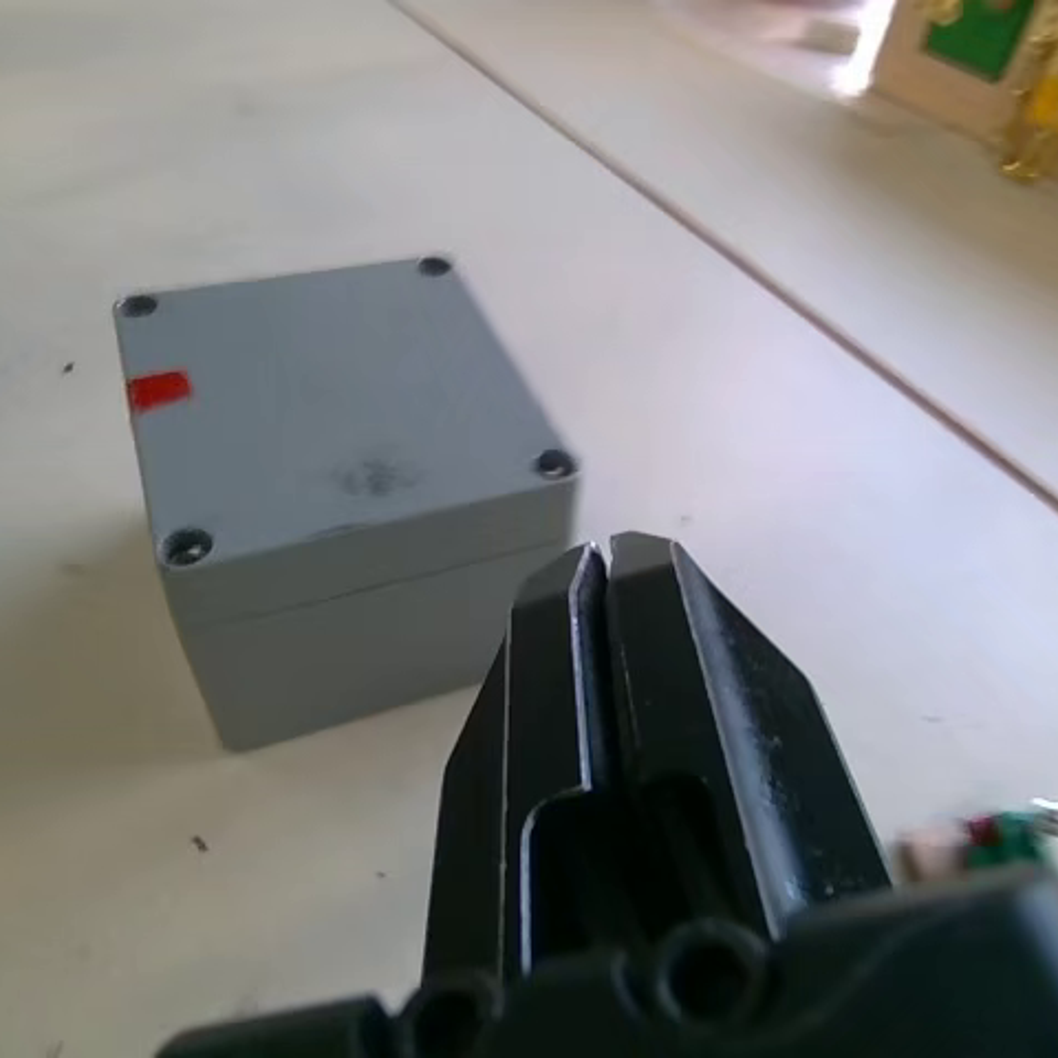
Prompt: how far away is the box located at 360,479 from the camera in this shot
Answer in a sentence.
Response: The camera sees the box located at 360,479 at a depth of 13.3 centimeters.

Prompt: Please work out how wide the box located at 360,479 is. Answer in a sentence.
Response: The box located at 360,479 is approximately 6.3 centimeters in width.

